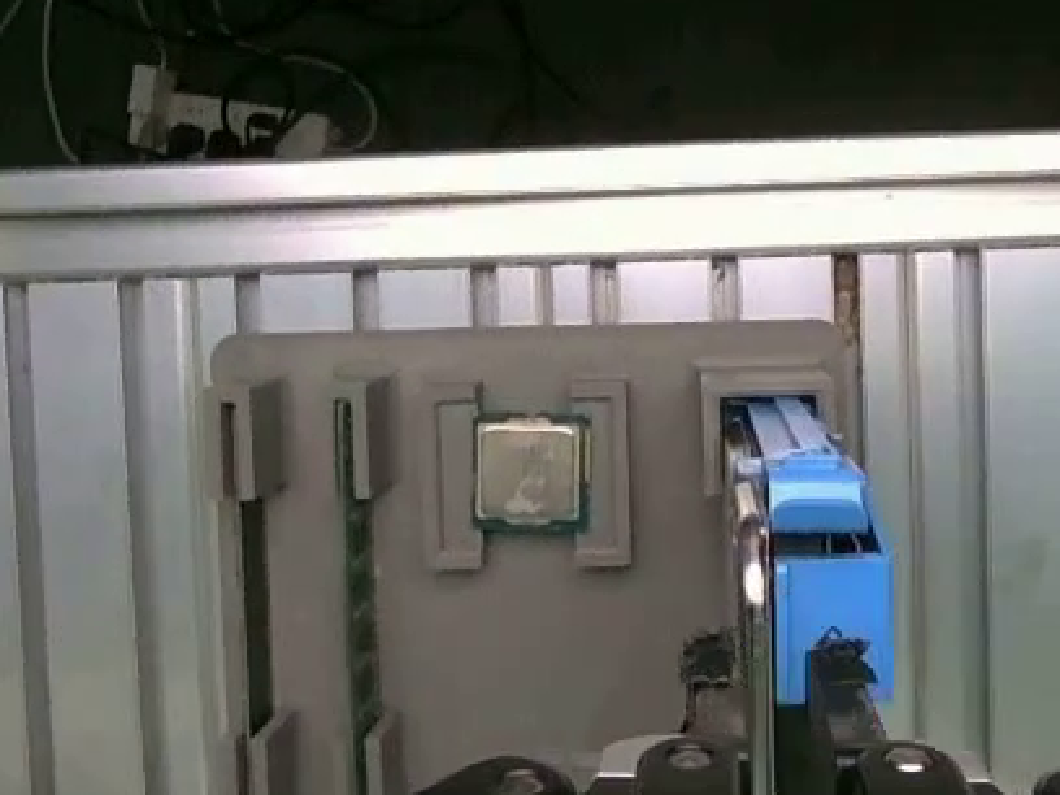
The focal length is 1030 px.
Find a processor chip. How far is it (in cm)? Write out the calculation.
Pixel: (533, 455)
Endpoints: (531, 416), (531, 528)
Apparent size = 528 − 416 = 112 px
True size ≈ 3.5 cm
Distance from the camera = focal length × true size / apparent size = 1030 × 3.5 / 112 = 32.2 cm
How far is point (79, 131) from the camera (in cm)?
117.9
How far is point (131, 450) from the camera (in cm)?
34.2
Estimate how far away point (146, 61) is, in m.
1.17
